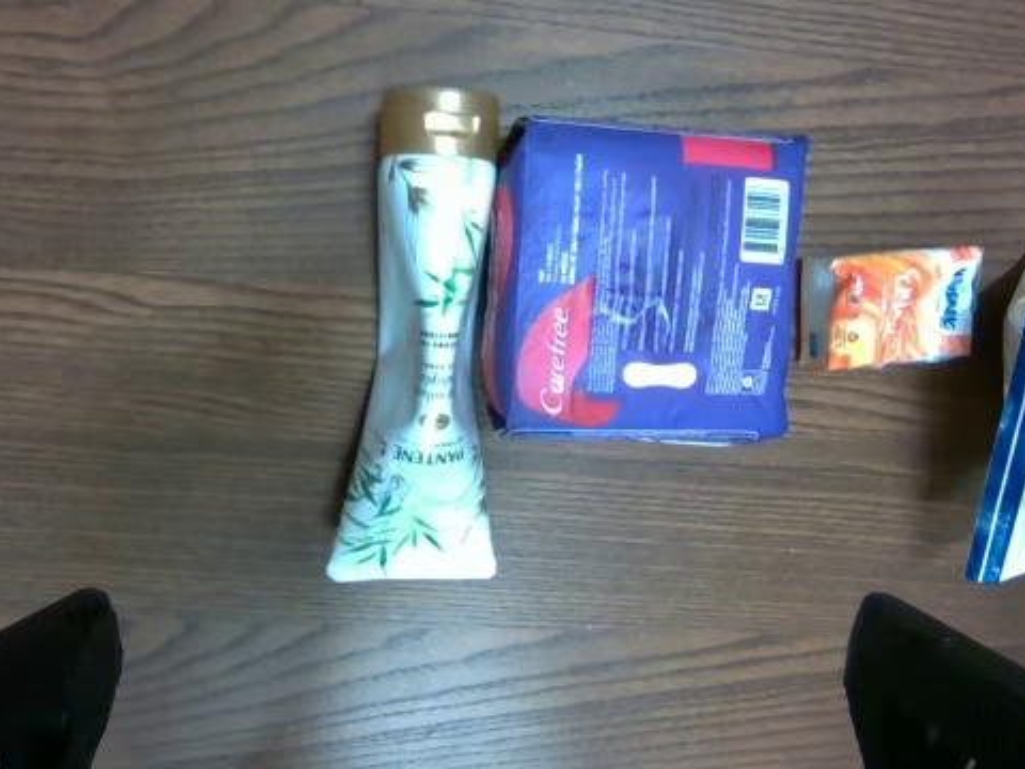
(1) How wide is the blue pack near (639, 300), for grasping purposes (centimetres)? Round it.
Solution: 12 centimetres
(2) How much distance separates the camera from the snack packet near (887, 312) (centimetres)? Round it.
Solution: Depth: 31 centimetres.
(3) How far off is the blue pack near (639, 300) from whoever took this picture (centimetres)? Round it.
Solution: 27 centimetres, roughly.
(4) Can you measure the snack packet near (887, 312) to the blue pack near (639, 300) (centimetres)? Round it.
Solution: Straight line: 13 centimetres.
